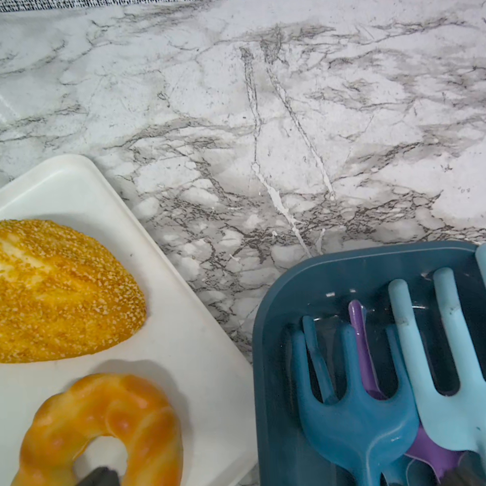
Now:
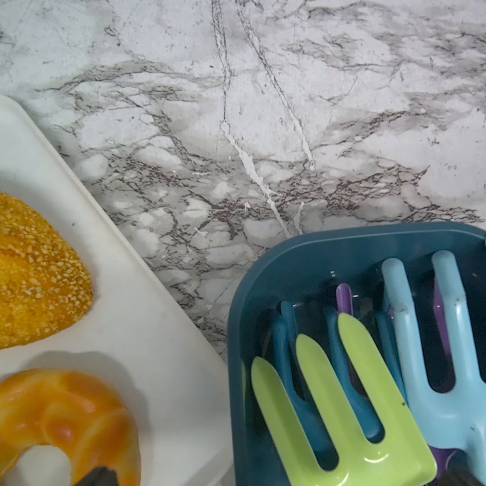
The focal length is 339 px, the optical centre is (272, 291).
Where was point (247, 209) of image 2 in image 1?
[274, 237]
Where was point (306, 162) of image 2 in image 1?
[326, 193]
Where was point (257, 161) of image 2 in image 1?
[283, 194]
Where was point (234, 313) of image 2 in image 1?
[258, 326]
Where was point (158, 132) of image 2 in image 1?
[199, 175]
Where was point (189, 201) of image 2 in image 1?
[225, 232]
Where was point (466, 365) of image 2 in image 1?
[468, 369]
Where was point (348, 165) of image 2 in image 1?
[365, 193]
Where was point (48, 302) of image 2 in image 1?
[111, 317]
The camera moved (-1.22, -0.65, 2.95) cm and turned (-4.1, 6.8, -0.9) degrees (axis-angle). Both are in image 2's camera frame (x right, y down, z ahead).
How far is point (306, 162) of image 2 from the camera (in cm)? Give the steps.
In image 1: (326, 193)
Lens distortion: small, but non-square pixels can throw off triangulation
Depth by eye ≈ 25.8 cm
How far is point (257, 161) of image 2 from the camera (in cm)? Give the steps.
In image 1: (283, 194)
Lens distortion: small, but non-square pixels can throw off triangulation
Depth by eye ≈ 25.6 cm
